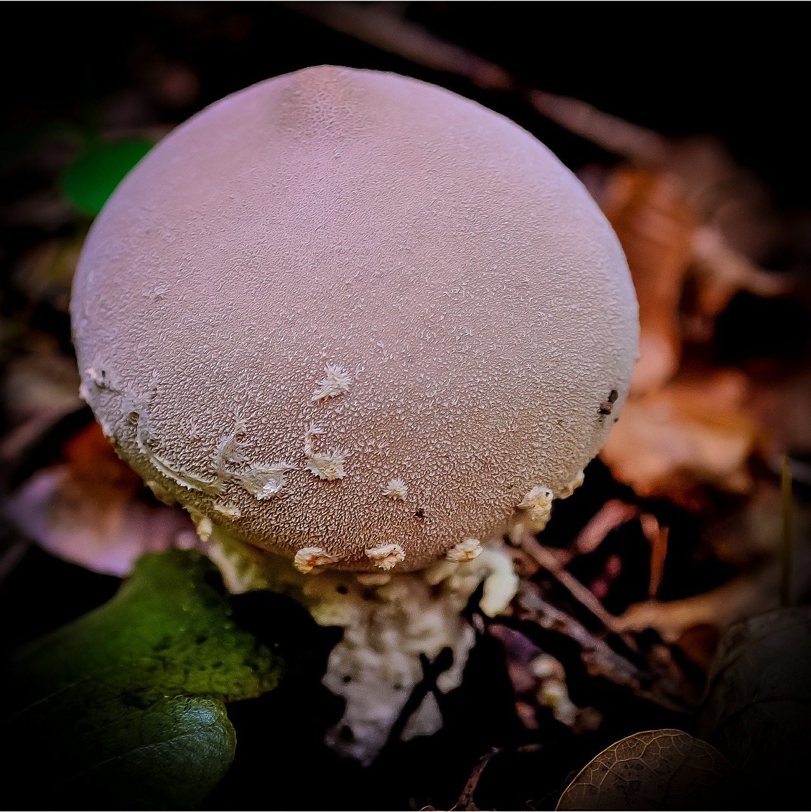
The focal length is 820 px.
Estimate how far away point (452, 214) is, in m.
0.09
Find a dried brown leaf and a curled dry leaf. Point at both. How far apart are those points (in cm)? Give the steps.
Dried brown leaf: at (686, 438), depth ≈ 14.1 cm
Curled dry leaf: at (653, 262), depth ≈ 15.7 cm
Gap in the image plane ≈ 3.3 cm
Depth gap = 15.7 − 14.1 = 1.6 cm
Straight-line distance = √(gap in the image plane² + depth gap²) = √(3.3² + 1.6²) = 3.7 cm
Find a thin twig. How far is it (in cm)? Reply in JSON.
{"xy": [580, 635], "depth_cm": 11.1}
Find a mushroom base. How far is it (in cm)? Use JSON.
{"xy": [379, 632], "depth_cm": 10.0}
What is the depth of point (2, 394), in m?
0.15
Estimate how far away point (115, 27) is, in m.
0.20
